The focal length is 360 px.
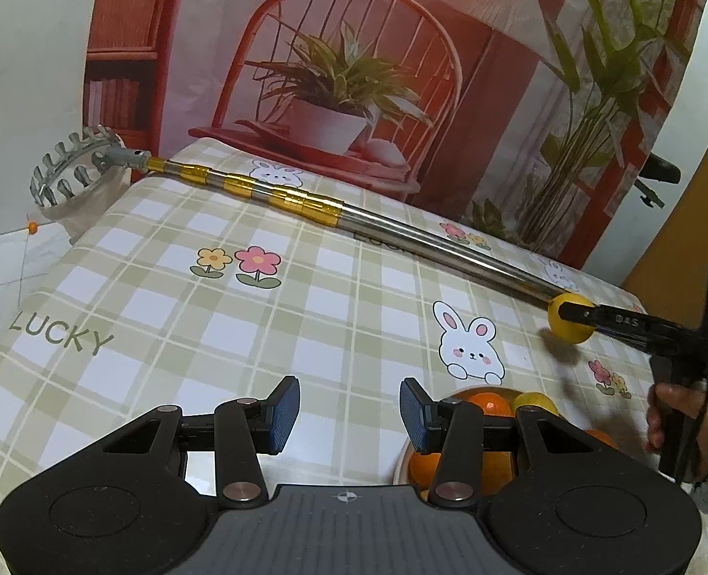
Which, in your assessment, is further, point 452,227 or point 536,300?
point 452,227

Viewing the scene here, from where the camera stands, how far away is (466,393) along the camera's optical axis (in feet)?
0.762

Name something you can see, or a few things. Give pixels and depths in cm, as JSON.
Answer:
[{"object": "checked cloth", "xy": [171, 312], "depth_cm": 23.4}]

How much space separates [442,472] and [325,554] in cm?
3.2

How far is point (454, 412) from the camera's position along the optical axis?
94 millimetres

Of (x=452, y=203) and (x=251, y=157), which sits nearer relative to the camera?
(x=251, y=157)

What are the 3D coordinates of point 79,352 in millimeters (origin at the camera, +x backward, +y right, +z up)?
(-180, -180, -42)

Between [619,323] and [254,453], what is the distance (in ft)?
1.083

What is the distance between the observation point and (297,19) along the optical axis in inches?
18.97

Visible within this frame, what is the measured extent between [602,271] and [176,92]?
4.436 feet

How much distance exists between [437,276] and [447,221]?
173 millimetres

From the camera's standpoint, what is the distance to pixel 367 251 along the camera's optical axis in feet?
1.232

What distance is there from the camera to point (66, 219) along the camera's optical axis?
0.341 meters

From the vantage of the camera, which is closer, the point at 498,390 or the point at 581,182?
the point at 498,390

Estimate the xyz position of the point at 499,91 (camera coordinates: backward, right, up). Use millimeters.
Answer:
(-563, 277, 373)

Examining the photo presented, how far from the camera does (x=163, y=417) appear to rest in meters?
0.082

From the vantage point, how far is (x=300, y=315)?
0.276 m

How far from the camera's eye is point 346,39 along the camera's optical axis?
0.510 metres
